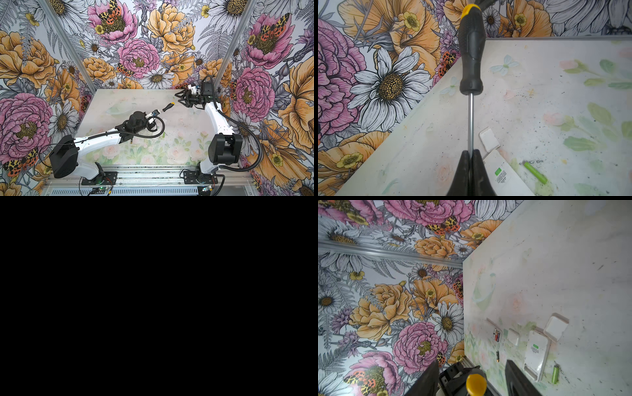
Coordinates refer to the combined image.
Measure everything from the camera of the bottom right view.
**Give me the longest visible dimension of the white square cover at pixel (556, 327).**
61 millimeters

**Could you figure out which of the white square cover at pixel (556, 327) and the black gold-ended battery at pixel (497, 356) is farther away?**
the black gold-ended battery

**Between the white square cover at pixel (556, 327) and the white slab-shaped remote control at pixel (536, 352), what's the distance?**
88 millimeters

